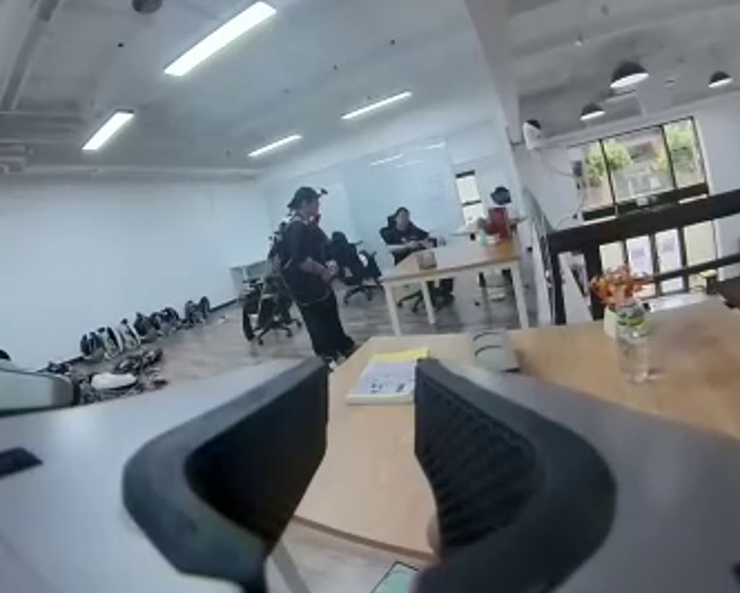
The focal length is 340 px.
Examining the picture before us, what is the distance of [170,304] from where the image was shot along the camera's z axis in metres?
5.32

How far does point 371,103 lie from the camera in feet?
14.62

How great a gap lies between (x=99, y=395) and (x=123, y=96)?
148.19 inches

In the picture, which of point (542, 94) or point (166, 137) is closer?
point (166, 137)

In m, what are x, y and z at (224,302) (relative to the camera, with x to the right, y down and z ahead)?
(-2.727, 0.190, 6.166)

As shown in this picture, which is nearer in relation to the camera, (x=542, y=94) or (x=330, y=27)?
(x=330, y=27)

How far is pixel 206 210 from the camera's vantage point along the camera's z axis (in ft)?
19.35

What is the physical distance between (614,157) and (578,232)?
20.744 ft

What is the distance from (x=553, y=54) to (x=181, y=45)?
5508 mm

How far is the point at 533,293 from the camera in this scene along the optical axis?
11.429ft

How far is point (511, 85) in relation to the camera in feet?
8.44

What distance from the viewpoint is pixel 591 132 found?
519.2cm

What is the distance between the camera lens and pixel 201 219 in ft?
19.10

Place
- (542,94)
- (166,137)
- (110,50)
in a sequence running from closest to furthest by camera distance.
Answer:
(110,50) → (166,137) → (542,94)

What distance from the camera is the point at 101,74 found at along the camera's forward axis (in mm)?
2758

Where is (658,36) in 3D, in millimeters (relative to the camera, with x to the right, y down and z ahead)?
(4799, -3795, 3323)

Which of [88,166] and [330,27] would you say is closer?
[330,27]

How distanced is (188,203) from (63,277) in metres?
2.52

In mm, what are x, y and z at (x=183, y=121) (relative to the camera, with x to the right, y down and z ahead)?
(-3276, -2846, 4810)

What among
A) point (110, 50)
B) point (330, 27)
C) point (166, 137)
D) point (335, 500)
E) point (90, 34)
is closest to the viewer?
point (335, 500)

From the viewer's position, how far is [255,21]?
1.76 m

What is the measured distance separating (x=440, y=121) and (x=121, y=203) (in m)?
5.56

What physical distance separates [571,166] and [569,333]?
20.593 feet
